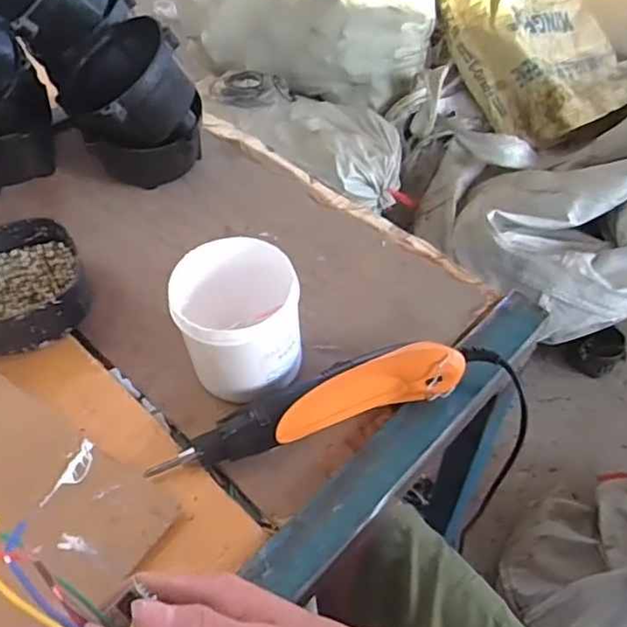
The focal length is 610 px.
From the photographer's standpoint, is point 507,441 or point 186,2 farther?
point 186,2

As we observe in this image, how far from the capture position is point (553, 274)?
1274 millimetres

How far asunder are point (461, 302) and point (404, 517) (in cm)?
24.3

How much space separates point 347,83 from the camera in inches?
63.75

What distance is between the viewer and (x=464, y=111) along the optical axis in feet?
5.349

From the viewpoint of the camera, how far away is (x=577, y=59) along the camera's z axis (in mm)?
1598

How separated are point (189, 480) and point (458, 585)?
0.293 meters

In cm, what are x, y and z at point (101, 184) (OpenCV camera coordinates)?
(-24.3, -14.7, 70.5)

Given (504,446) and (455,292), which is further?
(504,446)

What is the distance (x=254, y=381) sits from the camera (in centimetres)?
48.2

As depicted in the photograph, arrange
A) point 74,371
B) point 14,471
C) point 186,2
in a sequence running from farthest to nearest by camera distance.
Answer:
point 186,2 > point 74,371 > point 14,471

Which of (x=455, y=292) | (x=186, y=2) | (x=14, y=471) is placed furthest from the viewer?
(x=186, y=2)

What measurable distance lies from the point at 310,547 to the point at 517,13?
1539 millimetres

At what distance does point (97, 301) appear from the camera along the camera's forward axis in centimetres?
58.6

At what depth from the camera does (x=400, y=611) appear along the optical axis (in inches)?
22.30

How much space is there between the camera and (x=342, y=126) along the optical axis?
1484mm

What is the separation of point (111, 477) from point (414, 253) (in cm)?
35.1

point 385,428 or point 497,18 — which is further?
point 497,18

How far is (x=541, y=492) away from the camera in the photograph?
1.346 metres

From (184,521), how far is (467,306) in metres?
0.316

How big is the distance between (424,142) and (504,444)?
0.805m

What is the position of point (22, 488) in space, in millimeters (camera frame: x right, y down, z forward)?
(-216, 130, 455)

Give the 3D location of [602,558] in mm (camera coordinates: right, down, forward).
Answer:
(480, 407, 998)
